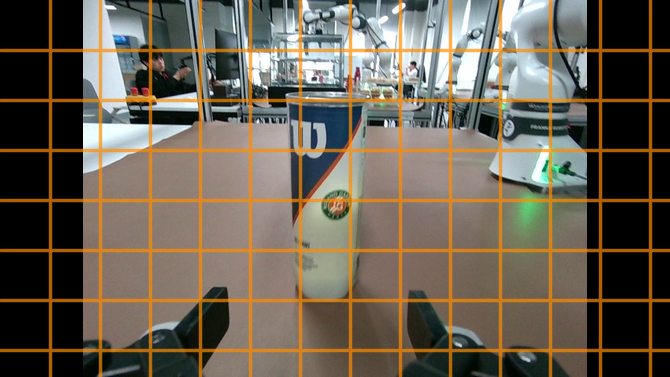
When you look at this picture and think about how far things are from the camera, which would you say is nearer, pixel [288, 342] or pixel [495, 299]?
pixel [288, 342]

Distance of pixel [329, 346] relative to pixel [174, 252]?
10.1in

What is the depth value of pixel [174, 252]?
16.0in

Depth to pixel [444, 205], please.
22.7in

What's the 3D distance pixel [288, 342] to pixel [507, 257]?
12.3in

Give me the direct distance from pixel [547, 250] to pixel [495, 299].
6.4in

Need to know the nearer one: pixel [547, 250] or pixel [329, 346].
pixel [329, 346]

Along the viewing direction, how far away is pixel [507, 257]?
16.3in

